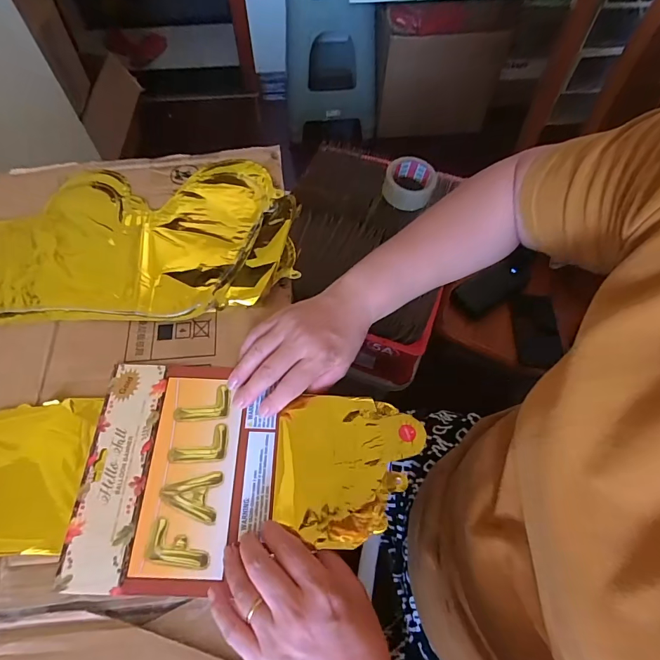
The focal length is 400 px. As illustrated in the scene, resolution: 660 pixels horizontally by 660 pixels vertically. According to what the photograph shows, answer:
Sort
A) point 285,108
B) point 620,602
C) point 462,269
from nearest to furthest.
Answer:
1. point 620,602
2. point 462,269
3. point 285,108

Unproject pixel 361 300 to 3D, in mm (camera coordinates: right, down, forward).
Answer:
(29, -27, 381)

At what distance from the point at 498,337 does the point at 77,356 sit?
0.712 m

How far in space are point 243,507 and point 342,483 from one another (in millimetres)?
87

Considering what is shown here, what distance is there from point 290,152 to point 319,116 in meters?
0.203

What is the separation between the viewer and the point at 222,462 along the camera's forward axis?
336mm

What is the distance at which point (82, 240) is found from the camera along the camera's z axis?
18.15 inches

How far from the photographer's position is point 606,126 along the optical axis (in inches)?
34.48

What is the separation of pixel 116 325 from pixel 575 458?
0.410m

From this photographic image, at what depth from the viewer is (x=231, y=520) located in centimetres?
31.3

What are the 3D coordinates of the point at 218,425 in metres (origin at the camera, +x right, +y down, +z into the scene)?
(-0.102, 0.088, 0.352)

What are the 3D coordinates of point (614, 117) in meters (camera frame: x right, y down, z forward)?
(0.572, -0.425, 0.860)

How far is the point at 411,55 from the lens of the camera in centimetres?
155.1

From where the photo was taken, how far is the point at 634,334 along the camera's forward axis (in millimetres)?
224

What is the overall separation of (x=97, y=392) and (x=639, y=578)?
41.4cm

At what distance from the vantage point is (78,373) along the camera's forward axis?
1.228 feet

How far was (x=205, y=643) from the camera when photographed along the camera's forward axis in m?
0.270

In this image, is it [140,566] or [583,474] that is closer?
[583,474]

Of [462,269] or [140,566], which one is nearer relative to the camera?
[140,566]

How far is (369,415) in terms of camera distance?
1.193 ft

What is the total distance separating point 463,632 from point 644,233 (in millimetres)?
347

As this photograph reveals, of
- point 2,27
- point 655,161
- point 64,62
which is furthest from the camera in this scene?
point 64,62

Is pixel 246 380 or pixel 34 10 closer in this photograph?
pixel 246 380
